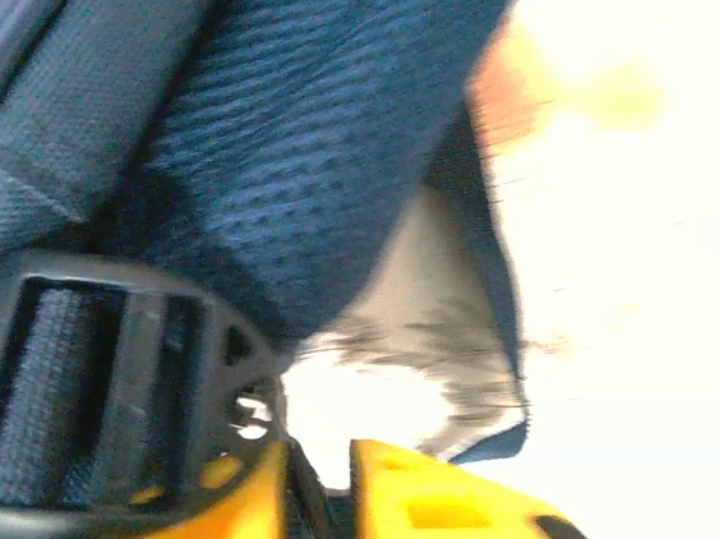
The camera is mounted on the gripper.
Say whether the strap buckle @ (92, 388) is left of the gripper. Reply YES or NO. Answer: YES
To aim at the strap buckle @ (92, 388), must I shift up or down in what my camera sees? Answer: up
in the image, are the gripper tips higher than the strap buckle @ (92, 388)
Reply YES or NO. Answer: NO
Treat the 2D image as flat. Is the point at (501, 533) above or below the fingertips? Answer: below
